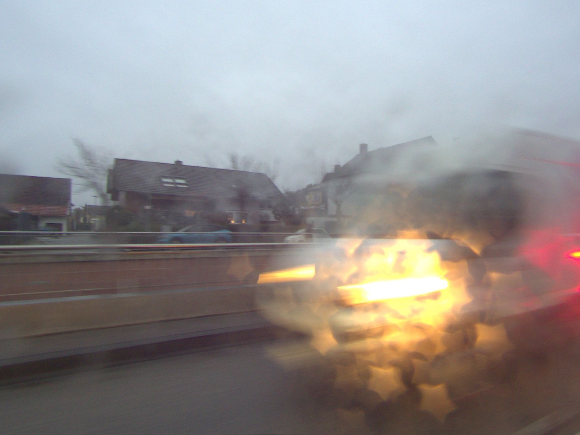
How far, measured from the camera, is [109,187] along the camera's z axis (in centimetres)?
1392

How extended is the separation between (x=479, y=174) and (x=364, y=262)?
1632 mm

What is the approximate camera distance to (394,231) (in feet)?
13.1

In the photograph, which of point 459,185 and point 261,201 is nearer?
point 459,185

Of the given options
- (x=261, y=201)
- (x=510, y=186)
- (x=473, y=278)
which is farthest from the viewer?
(x=261, y=201)

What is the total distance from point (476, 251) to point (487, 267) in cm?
18

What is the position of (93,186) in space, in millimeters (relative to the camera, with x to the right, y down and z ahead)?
(-7811, -1193, 13738)

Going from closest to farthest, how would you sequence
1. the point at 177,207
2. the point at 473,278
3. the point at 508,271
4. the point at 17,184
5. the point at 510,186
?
1. the point at 473,278
2. the point at 508,271
3. the point at 510,186
4. the point at 177,207
5. the point at 17,184

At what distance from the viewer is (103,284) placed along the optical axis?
469 inches

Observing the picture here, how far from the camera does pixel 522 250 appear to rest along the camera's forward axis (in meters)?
3.45

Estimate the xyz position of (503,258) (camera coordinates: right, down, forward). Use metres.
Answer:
(1.97, 0.36, 3.43)

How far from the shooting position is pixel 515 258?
3506 millimetres

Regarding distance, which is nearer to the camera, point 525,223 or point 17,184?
point 525,223

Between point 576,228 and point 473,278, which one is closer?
point 473,278

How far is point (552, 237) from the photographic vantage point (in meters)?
3.91

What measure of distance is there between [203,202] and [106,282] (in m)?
25.3

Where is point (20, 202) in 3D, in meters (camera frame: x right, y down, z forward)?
(-40.09, -2.17, 50.94)

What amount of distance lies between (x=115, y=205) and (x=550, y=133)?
1072 inches

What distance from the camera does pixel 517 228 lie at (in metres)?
3.29

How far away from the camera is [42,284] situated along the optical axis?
11.0m

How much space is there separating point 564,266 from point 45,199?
6357cm

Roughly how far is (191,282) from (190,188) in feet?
72.3

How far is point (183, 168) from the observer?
125 feet
